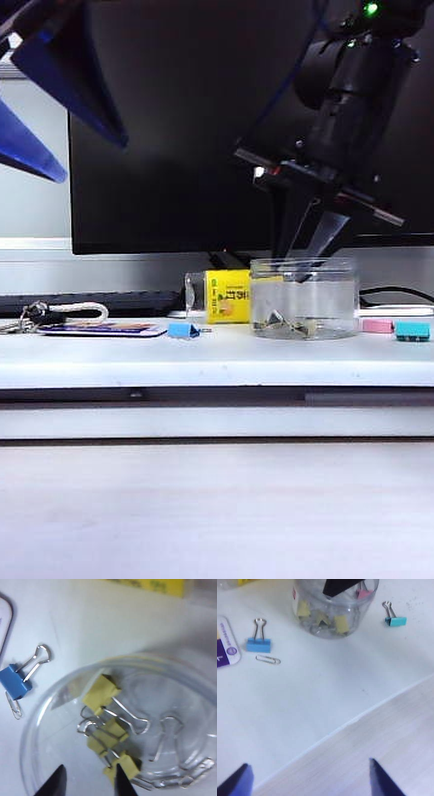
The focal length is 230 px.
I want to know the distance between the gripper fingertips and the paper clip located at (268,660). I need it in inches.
Looks like 7.5 inches.

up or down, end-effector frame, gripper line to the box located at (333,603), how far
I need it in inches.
Go 1.1 inches up.

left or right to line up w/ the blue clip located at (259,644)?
Left, no doubt.

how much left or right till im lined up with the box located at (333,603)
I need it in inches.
0.3 inches to the right, approximately.

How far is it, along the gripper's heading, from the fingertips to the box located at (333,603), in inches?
Roughly 7.6 inches ahead of the tips.

